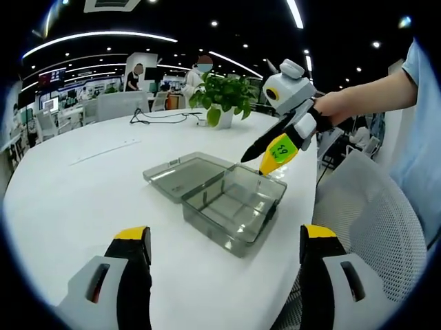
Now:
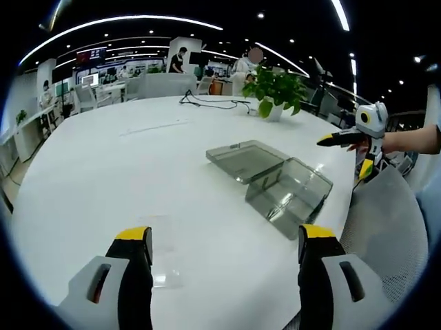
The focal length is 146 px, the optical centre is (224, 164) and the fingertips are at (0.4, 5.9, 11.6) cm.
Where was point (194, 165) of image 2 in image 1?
[134, 188]
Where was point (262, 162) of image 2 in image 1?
[203, 175]
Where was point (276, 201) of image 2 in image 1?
[223, 214]
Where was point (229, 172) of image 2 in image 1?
[163, 192]
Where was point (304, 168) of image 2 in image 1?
[252, 173]
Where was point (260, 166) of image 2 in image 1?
[200, 179]
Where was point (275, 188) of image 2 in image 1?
[221, 201]
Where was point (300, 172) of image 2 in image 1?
[248, 178]
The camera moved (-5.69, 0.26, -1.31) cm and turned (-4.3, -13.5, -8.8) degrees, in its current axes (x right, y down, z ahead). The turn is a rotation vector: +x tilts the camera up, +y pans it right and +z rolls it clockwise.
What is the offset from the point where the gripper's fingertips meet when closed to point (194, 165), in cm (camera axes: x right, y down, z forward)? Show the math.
Same point in image 1: (134, 188)
Lens distortion: too large to triangulate
Estimated depth ≈ 30.3 cm
Right of the camera = (x - centre x) · depth / focal length = (194 - 224) · 30.3 / 146 = -6.2 cm
Down from the camera = (y - centre y) · depth / focal length = (165 - 164) · 30.3 / 146 = 0.2 cm
Offset = (right, down, depth) - fingertips = (-6.2, 0.2, 30.3) - (0.4, 5.9, 11.6) = (-6.6, -5.7, 18.7) cm
Would the fingertips close on that exact spot? no
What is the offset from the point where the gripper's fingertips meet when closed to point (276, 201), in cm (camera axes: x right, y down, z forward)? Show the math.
Same point in image 1: (223, 214)
Lens distortion: too large to triangulate
Estimated depth ≈ 24.7 cm
Right of the camera ≈ 9.5 cm
Down from the camera ≈ 6.7 cm
Offset = (right, down, depth) - fingertips = (9.5, 6.7, 24.7) - (0.4, 5.9, 11.6) = (9.1, 0.8, 13.1) cm
Would the fingertips close on that exact spot? no
